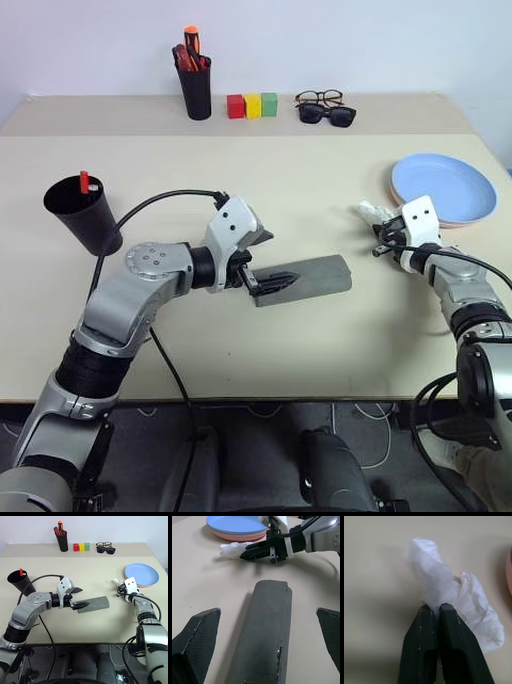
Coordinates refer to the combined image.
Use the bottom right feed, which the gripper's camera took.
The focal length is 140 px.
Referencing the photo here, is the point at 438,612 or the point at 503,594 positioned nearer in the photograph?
the point at 438,612

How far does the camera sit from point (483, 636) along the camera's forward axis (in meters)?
0.093

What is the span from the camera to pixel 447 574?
0.087 meters

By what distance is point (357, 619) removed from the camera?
0.097 m

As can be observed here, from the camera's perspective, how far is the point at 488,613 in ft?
0.321

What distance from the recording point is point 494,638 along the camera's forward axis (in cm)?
9.1

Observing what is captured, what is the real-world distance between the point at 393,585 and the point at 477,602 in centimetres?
6.8

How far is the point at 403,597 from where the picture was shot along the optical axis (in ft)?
0.367

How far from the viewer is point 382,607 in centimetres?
10.5

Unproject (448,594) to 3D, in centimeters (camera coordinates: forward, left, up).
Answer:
(8.5, -1.3, 0.3)

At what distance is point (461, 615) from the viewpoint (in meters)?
0.098

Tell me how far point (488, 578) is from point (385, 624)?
120 millimetres

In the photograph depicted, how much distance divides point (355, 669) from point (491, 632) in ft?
0.287

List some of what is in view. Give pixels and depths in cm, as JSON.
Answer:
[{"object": "crumpled white tissue", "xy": [449, 582], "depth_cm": 8.6}]

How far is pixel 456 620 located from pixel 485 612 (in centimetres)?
3.8

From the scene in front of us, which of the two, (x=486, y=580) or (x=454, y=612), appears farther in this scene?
(x=486, y=580)

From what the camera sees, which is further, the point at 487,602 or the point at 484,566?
the point at 484,566

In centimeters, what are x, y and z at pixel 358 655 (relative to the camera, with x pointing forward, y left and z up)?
(8.4, 4.3, -3.5)
